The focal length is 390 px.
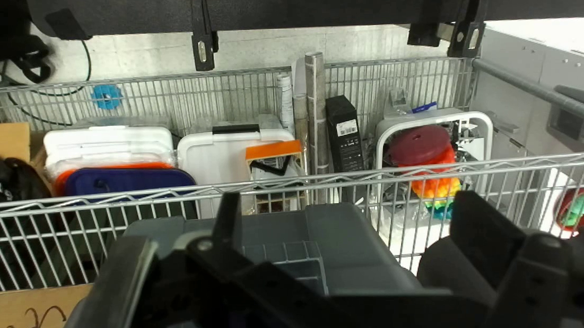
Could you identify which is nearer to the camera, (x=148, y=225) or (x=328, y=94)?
(x=148, y=225)

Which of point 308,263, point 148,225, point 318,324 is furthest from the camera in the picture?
point 148,225

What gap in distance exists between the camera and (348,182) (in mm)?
556

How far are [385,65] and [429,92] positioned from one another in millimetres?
167

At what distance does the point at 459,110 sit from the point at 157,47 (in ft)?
2.80

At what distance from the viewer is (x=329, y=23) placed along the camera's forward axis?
39.9 cm

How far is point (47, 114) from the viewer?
1.10 meters

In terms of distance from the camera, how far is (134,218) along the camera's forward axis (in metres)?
0.56

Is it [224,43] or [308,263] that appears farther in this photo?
[224,43]

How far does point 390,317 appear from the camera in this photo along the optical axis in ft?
0.29

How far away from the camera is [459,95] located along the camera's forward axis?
118.6 cm

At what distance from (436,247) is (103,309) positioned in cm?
57.1

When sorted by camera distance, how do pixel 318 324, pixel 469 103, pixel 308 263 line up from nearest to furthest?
pixel 318 324 < pixel 308 263 < pixel 469 103

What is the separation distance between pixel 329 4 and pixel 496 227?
1.033 feet

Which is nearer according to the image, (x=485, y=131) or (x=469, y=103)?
(x=485, y=131)

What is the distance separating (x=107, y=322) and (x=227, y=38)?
3.502 ft

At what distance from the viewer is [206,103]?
3.673 ft

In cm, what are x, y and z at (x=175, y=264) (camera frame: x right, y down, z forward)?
(-3.4, 2.9, 11.2)

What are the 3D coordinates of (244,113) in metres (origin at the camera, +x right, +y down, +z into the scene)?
(-0.142, -0.151, 1.148)

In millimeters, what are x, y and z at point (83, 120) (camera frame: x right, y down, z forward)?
(-606, -128, 1112)

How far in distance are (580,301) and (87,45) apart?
1.18 meters

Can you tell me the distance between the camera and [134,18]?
0.38 metres

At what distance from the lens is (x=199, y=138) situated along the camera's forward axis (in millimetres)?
923
